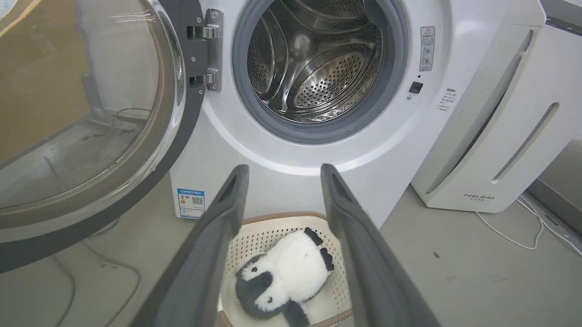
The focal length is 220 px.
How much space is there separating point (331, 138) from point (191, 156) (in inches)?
12.86

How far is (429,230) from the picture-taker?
79.9 cm

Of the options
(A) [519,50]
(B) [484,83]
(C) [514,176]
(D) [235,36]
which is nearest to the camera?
(D) [235,36]

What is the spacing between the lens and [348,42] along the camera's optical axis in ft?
2.369

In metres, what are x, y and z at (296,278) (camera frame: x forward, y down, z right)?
(0.462, 0.253, 0.017)

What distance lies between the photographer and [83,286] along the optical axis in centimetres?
46.8

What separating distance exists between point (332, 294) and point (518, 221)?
40.43 inches

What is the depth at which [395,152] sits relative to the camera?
1.710 ft

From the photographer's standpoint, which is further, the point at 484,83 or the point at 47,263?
the point at 484,83

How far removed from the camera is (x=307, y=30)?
27.97 inches

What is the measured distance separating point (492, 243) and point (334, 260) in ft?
2.351

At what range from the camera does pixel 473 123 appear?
0.715 metres

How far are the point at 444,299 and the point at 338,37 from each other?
0.843 meters

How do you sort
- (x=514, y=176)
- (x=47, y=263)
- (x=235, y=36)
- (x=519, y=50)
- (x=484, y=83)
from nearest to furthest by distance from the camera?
(x=235, y=36) → (x=47, y=263) → (x=519, y=50) → (x=484, y=83) → (x=514, y=176)

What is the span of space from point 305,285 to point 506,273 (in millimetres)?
733

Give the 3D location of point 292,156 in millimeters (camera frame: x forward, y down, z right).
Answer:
(541, -4, 10)

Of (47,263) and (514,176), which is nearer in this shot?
(47,263)

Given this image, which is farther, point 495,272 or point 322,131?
point 495,272

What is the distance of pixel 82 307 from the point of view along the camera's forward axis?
0.435 meters

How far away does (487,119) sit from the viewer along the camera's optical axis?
2.277ft

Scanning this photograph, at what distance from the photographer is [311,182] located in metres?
0.563

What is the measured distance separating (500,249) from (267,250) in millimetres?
872

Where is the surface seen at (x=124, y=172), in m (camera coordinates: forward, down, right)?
(0.288, 0.019, -0.216)
